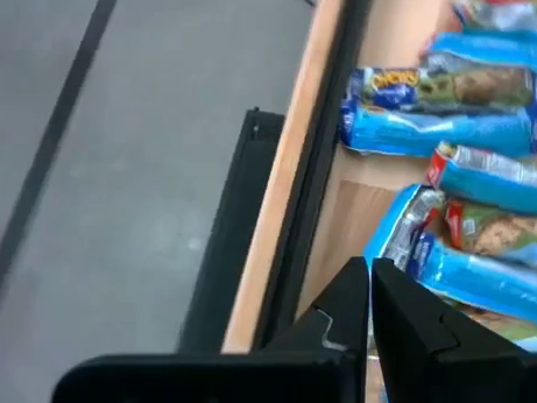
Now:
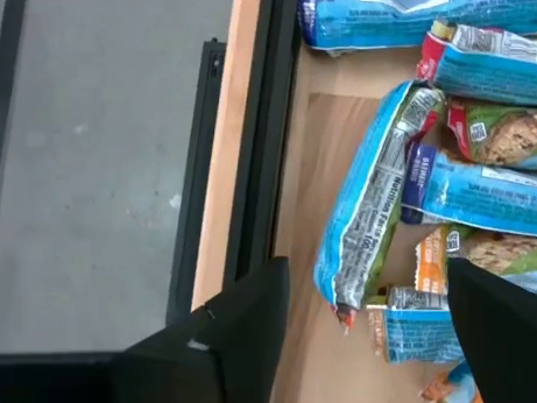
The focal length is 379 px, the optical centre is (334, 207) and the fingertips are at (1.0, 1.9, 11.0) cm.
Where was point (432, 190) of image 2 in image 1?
[429, 268]
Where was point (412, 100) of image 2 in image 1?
[420, 198]
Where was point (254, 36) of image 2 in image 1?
[305, 133]
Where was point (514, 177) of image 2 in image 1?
[493, 266]
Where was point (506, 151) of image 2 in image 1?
[488, 245]
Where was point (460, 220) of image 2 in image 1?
[450, 295]
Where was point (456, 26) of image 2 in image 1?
[456, 147]
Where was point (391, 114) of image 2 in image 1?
[403, 207]
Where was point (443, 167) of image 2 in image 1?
[439, 251]
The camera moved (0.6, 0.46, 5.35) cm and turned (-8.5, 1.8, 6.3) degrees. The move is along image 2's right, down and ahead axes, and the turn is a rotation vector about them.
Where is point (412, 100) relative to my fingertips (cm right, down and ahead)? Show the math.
Match in image 1: (420, 198)
Lens distortion: small
Corrected for the turn = (420, 198) rotated by (8.5, -1.8, -6.3) degrees = (404, 133)
Parallax in y = 133 − 100 = 33 px
Pixels from centre = 133 − 207 = -74 px
Depth = (focal length × move down − pixels from centre × move ahead) ÷ parallax = (379 × 0.46 − (-74) × 5.35) ÷ 33 = (174.34 − (-395.9)) ÷ 33 = 570.24 ÷ 33 = 17.3 cm
Right of the camera = (x − centre x) × depth ÷ focal length = (412 − 334) × 17.3 ÷ 379 = 3.6 cm
Down from the camera = (y − centre y) × depth ÷ focal length = (100 − 207) × 17.3 ÷ 379 = -4.9 cm
Offset = (right, down, depth) − fingertips = (3.6, -4.9, 17.3) − (1.0, 1.9, 11.0) = (2.6, -6.8, 6.3) cm
Between the fingers? no
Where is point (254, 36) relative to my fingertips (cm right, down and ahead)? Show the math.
Match in image 1: (305, 133)
Lens distortion: small
Corrected for the turn = (305, 133) rotated by (8.5, -1.8, -6.3) degrees = (280, 77)
Parallax in y = 77 − 36 = 41 px
Pixels from centre = 77 − 207 = -130 px
Depth = (focal length × move down − pixels from centre × move ahead) ÷ parallax = (379 × 0.46 − (-130) × 5.35) ÷ 41 = (174.34 − (-695.5)) ÷ 41 = 869.84 ÷ 41 = 21.2 cm
Right of the camera = (x − centre x) × depth ÷ focal length = (254 − 334) × 21.2 ÷ 379 = -4.5 cm
Down from the camera = (y − centre y) × depth ÷ focal length = (36 − 207) × 21.2 ÷ 379 = -9.6 cm
Offset = (right, down, depth) − fingertips = (-4.5, -9.6, 21.2) − (1.0, 1.9, 11.0) = (-5.5, -11.5, 10.2) cm
Between the fingers? no
